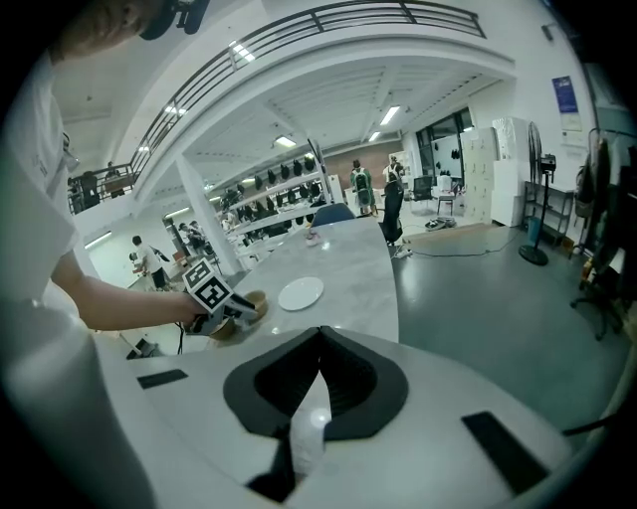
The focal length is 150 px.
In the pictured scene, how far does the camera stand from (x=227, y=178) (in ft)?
6.301

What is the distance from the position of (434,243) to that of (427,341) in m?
1.605

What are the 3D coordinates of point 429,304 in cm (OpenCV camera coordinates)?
(91.3, 41.9, 104.8)

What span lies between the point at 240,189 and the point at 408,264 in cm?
289.1

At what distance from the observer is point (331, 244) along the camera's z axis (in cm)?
78.0

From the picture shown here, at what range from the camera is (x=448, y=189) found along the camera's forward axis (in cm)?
317.1

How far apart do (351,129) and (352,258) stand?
5.137 metres

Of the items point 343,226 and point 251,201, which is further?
point 251,201

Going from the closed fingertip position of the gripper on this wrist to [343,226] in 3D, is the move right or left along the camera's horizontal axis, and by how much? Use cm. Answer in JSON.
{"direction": "right", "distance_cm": 17.2}

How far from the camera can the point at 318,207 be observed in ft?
6.595

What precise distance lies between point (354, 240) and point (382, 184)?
5517mm

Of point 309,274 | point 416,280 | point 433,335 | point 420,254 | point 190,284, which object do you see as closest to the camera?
point 190,284

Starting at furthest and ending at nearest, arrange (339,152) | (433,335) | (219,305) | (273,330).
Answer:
(339,152) > (433,335) > (273,330) > (219,305)

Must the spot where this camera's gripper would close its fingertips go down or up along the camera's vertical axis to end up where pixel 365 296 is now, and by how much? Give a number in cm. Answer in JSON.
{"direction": "down", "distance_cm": 6.2}

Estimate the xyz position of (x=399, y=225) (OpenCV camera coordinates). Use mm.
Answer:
(1111, -402, 1916)

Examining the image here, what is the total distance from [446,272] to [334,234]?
4.295 ft

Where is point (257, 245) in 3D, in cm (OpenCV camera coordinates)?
(-125.0, -18.6, 291.6)

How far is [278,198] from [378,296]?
2531 millimetres

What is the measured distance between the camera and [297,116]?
250.2 centimetres

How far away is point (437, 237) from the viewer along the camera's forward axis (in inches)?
78.26

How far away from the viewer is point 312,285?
49.2cm

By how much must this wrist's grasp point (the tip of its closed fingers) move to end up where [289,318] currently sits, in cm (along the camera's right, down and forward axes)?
(-7.7, 12.8, 29.4)

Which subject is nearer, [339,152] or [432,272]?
[432,272]

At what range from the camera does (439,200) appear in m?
3.050

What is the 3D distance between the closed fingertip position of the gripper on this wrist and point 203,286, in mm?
254

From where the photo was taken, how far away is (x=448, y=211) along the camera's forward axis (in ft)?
9.823

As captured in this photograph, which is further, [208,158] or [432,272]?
[208,158]
